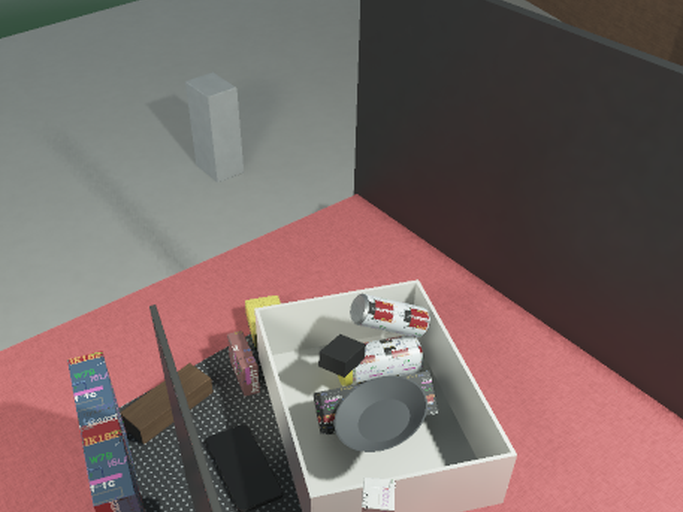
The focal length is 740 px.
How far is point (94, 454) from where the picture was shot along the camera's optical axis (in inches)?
37.03

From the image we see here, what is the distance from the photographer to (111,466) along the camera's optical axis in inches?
36.47

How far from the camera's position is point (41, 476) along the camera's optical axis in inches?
44.79

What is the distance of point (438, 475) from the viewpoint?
1.035 meters

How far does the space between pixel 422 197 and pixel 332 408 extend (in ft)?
1.954

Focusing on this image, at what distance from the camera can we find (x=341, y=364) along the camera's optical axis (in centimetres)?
120.3

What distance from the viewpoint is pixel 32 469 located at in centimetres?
114.8

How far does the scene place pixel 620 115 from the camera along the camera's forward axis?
116.2 cm

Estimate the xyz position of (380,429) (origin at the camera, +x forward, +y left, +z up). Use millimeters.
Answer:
(1120, -59, -262)

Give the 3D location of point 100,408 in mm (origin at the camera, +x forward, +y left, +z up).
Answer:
(1004, 337, -212)

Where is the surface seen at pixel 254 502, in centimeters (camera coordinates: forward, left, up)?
(110.5, 13.1, -37.7)

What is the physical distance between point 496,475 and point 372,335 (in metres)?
0.405

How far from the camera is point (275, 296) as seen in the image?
143.8 centimetres

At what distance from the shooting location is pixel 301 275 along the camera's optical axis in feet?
5.093

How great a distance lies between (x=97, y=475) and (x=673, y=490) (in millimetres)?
856
